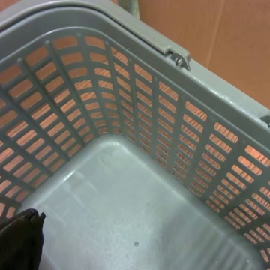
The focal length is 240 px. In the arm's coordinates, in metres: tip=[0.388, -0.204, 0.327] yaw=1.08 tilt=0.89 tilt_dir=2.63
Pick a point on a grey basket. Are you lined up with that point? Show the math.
Grey basket: at (181, 121)
Going straight down, the gripper lands at: (165, 247)
Offset right in the picture ≈ 0.015 m
Offset up in the picture ≈ 0.127 m
Picture right, in the arm's axes = (cos(yaw), sin(yaw)) = (cos(1.08), sin(1.08)) = (0.471, 0.882)
Picture up, in the arm's axes = (-sin(yaw), cos(yaw)) = (-0.882, 0.471)
Move = offset right × picture right + offset up × picture up = 0.015 × (0.471, 0.882) + 0.127 × (-0.882, 0.471) = (-0.105, 0.073) m
Target = tip + move = (0.388, -0.204) + (-0.105, 0.073) = (0.283, -0.131) m
Distance to move = √((-0.105)² + 0.073²) = 0.128 m
Lined up (within 0.02 m)? 0.128 ≥ 0.02, so no
